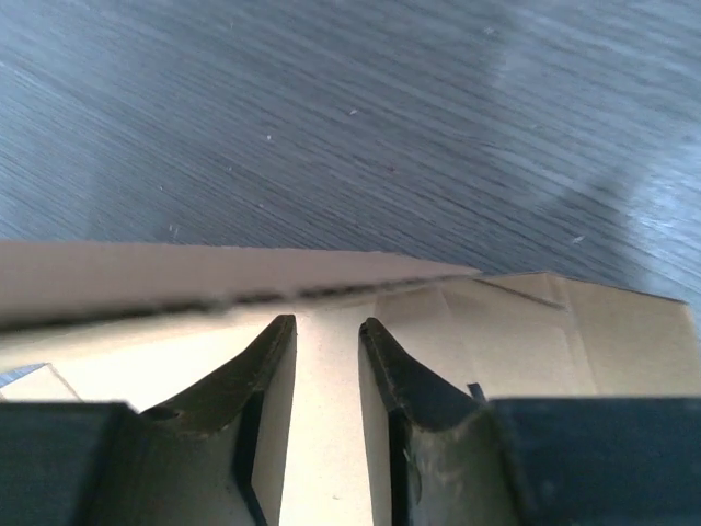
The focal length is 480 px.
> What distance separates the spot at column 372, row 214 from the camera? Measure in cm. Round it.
It's roughly 17 cm from the lens.
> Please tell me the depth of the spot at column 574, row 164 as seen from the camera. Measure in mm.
Its depth is about 139 mm.
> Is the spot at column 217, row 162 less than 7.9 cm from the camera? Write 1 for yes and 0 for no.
0
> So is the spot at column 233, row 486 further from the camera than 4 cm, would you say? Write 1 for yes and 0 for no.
1
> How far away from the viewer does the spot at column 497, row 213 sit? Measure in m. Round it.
Its depth is about 0.15 m.
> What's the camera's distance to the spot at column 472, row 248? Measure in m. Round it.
0.16 m, roughly.
